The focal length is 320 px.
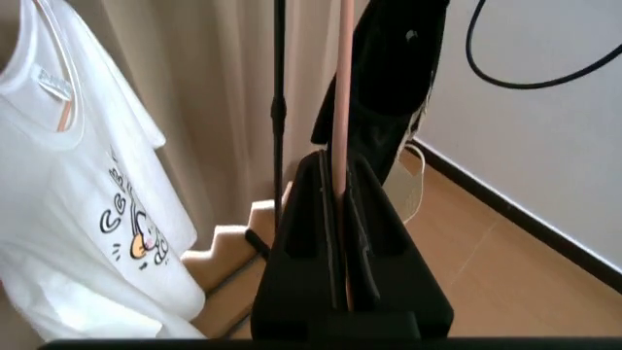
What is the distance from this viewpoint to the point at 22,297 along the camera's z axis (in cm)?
25.6

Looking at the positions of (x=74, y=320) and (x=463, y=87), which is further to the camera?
(x=463, y=87)

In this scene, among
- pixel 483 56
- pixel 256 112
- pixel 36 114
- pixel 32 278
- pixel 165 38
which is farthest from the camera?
pixel 483 56

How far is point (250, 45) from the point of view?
2.723 ft

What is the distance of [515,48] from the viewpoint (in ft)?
3.812

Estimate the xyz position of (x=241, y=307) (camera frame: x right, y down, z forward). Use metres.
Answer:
(-0.248, 0.499, 1.166)

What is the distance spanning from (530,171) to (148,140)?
1.457 metres

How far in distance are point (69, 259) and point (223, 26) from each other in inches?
23.58

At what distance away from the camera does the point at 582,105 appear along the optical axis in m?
1.105

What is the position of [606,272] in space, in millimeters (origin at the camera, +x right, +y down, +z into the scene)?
(1236, 420, 1308)

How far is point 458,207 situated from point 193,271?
48.79 inches

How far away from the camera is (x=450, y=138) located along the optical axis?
154.3 centimetres

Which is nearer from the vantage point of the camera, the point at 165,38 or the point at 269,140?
the point at 165,38

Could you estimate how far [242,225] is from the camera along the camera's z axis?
4.424 ft

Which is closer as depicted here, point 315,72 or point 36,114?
point 36,114

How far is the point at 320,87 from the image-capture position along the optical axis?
1.149 m

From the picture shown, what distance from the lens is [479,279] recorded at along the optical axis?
4.297 ft

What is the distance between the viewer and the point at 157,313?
46.7cm

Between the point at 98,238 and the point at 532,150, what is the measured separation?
4.913 feet

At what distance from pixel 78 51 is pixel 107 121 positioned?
119 mm

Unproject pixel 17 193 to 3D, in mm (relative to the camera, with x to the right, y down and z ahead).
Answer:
(-248, 19, 269)

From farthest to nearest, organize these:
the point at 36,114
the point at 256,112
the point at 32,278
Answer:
the point at 256,112 → the point at 36,114 → the point at 32,278

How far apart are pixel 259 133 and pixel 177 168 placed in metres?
0.308
